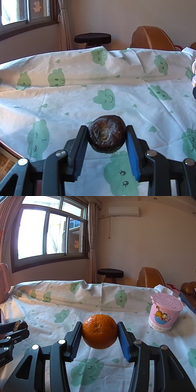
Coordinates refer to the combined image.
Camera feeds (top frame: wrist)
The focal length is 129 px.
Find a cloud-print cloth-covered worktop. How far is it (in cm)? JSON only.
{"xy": [72, 104], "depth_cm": 24.4}
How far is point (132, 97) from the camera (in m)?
0.26
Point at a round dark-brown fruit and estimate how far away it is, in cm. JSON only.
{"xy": [107, 134], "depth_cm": 10.6}
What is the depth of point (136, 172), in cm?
6.8
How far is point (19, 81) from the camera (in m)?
0.28
